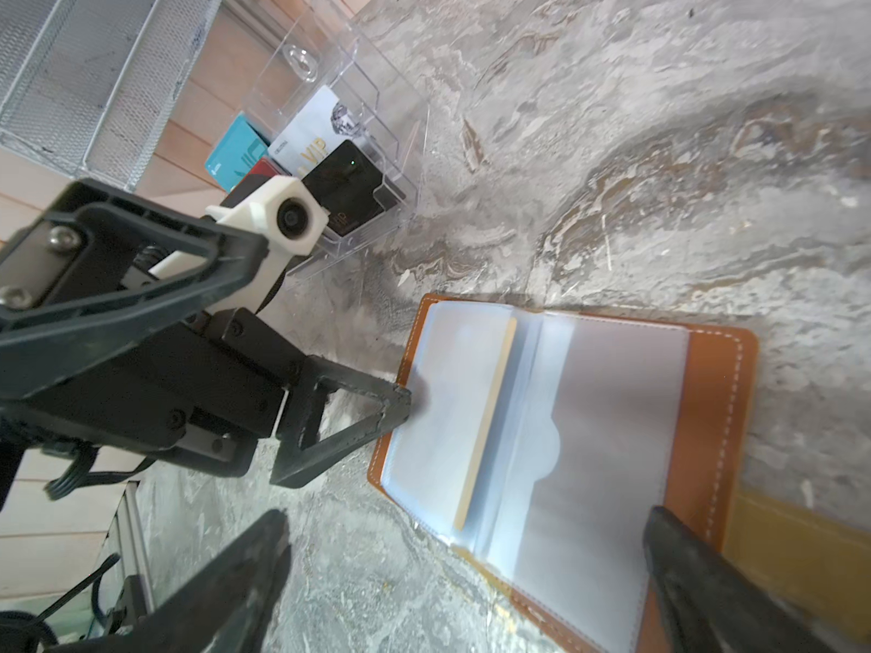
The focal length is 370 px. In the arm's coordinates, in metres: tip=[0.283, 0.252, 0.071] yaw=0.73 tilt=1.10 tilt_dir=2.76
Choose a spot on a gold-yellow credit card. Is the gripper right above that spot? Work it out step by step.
Gold-yellow credit card: at (485, 436)
Going straight down, the gripper lands at: (549, 524)
Error right in the image ≈ -0.025 m
Error up in the image ≈ 0.030 m
Image right, in the arm's axes = (cos(yaw), sin(yaw)) = (cos(0.73), sin(0.73)) = (0.745, 0.667)
Image up, in the arm's axes = (-sin(yaw), cos(yaw)) = (-0.667, 0.745)
Move = error right × image right + error up × image up = -0.025 × (0.745, 0.667) + 0.030 × (-0.667, 0.745) = (-0.039, 0.006) m
New position = tip + move = (0.283, 0.252) + (-0.039, 0.006) = (0.244, 0.258) m
Length of the move = √((-0.039)² + 0.006²) = 0.039 m
Lined up (within 0.02 m)? 0.039 ≥ 0.02, so no
